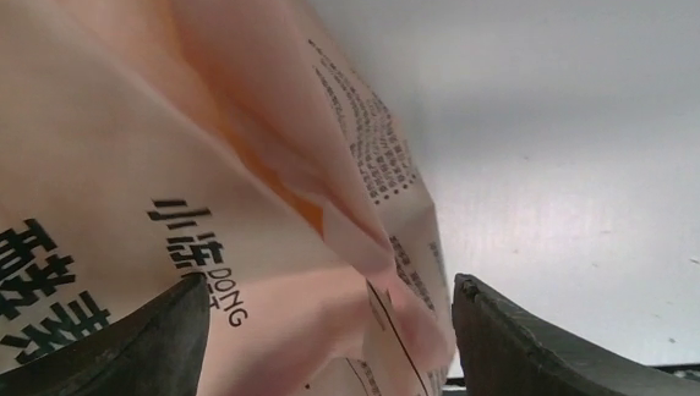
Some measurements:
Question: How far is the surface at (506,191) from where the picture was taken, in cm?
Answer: about 28.0cm

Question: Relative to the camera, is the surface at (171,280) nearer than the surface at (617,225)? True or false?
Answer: true

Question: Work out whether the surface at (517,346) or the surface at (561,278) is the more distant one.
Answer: the surface at (561,278)

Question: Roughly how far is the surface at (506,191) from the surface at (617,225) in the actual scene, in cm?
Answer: about 6.6cm

